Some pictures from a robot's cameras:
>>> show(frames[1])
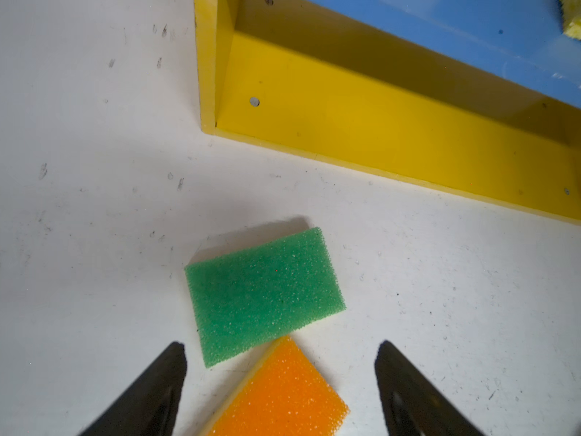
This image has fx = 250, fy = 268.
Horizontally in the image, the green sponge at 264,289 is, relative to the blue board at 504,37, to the left.
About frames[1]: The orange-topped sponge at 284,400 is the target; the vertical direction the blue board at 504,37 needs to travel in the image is down.
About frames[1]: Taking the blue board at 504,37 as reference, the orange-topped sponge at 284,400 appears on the left side in the photo.
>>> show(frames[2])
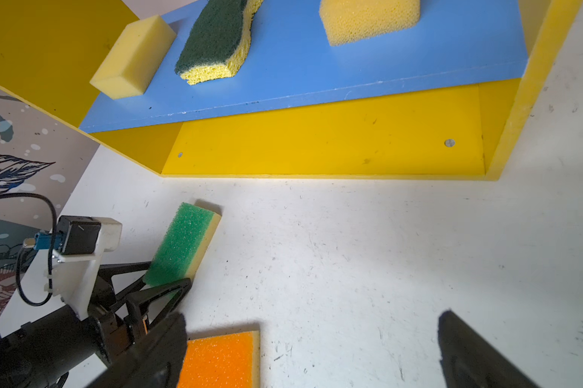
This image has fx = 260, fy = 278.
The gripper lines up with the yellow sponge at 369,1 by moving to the right.
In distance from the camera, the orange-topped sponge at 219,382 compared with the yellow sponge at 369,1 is farther.
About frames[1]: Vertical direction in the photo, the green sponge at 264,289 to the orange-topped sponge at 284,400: down.
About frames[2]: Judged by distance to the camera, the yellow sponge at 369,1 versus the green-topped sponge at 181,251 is closer.
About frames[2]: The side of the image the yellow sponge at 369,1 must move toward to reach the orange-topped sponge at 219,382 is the left.
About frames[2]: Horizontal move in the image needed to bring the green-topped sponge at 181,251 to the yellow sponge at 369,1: right.
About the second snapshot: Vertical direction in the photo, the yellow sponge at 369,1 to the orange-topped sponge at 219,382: down.
